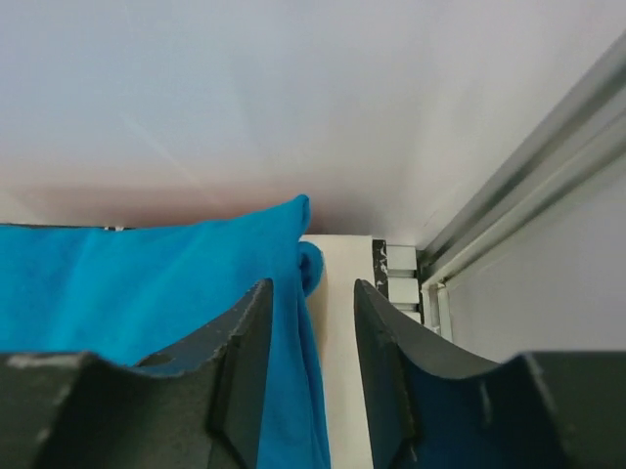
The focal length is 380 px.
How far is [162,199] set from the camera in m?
0.268

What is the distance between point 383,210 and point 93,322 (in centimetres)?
19.6

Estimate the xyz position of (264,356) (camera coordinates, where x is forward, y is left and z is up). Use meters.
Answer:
(0.126, 0.017, -0.039)

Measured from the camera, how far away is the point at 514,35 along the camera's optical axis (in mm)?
135

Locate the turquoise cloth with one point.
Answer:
[148, 293]

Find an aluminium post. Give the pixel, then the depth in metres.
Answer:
(527,186), 0.202 metres

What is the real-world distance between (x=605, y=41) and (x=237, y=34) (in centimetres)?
13.3

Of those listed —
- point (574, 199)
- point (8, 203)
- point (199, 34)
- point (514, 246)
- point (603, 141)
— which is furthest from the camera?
point (8, 203)

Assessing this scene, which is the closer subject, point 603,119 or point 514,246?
point 603,119

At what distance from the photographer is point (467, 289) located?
0.302 metres

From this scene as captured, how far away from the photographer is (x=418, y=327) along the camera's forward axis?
0.315 feet

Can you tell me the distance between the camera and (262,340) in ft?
0.395

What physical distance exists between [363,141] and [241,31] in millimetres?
83

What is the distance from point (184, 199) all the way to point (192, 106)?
103 millimetres

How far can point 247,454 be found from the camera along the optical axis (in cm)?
9.8

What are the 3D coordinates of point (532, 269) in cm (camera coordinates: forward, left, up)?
(22.2, -12.6, -1.8)

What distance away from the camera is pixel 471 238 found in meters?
0.266

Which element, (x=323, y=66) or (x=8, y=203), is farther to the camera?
(x=8, y=203)

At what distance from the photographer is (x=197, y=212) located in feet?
0.943
